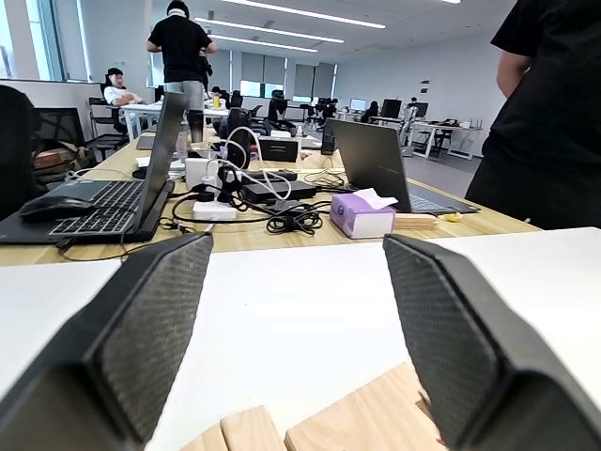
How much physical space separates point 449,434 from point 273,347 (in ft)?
0.888

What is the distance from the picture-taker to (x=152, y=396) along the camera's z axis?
0.214ft

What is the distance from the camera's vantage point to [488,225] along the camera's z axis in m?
0.760

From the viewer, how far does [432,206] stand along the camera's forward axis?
0.834m

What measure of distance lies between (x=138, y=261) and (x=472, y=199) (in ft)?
3.917

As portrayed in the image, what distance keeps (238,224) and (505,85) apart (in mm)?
986

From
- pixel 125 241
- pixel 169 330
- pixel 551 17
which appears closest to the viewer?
pixel 169 330

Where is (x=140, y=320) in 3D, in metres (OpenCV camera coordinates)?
(-0.034, 0.018, 0.060)

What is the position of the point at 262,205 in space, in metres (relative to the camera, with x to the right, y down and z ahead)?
(-0.095, -0.073, 0.722)

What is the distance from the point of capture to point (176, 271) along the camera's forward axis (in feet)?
0.247

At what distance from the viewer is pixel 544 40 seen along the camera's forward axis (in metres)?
0.798

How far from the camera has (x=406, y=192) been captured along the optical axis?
28.29 inches

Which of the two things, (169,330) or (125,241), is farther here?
(125,241)

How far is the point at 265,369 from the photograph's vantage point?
28.7 cm

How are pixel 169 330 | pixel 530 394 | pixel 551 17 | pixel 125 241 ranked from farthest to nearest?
pixel 551 17 → pixel 125 241 → pixel 169 330 → pixel 530 394

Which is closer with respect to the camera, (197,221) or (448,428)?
(448,428)

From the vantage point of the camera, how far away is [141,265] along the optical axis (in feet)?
0.220

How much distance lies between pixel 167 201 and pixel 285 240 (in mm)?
314

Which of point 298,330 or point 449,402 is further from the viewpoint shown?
point 298,330

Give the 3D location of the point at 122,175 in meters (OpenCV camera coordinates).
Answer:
(-0.521, -0.172, 0.841)

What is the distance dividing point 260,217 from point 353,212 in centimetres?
21.5

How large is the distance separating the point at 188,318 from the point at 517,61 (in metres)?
1.211

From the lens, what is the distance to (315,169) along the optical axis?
1189mm
